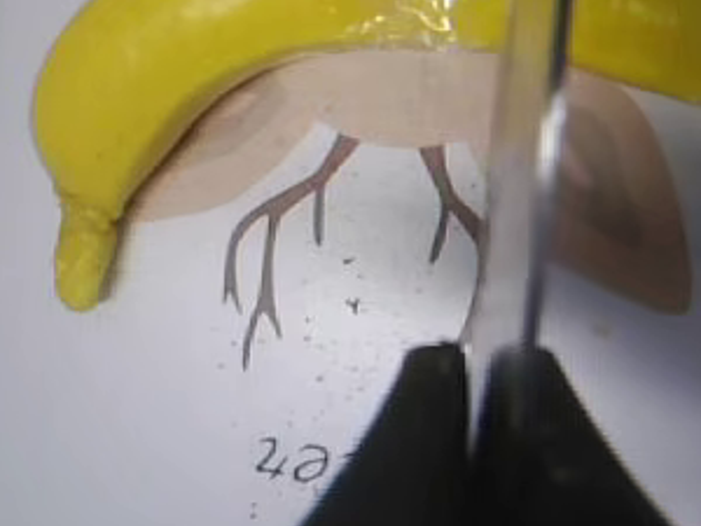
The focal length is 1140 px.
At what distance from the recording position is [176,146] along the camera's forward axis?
0.900 ft

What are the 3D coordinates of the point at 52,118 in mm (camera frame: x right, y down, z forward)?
(-61, -30, 243)

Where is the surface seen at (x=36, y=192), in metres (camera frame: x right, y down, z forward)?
(-0.075, -0.017, 0.286)

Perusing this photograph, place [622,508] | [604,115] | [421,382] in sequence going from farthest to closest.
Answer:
[604,115] → [421,382] → [622,508]

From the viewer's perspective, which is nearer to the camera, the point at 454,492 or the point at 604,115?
the point at 454,492

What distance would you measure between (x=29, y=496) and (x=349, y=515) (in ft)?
0.733

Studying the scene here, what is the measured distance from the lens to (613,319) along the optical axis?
0.827 feet

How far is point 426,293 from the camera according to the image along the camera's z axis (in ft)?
0.859

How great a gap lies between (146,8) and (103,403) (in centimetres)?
10.1

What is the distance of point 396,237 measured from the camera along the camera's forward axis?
0.262 m

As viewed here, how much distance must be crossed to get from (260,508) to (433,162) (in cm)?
9.1

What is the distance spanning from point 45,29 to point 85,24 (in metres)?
0.048

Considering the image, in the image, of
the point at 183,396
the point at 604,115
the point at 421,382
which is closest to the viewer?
the point at 421,382

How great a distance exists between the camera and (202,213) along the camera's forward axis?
27.5 centimetres

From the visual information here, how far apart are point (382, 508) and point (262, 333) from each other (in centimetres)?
18.6

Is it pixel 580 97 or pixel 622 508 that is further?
pixel 580 97

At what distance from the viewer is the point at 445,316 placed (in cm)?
26.2

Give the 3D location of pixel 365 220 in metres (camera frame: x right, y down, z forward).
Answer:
(0.003, -0.010, 0.264)

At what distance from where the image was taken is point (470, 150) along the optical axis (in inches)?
10.14

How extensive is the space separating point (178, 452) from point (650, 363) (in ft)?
0.369

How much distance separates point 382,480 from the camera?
3.62 inches

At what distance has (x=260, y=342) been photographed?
0.273 m

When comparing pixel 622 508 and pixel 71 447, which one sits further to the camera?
pixel 71 447
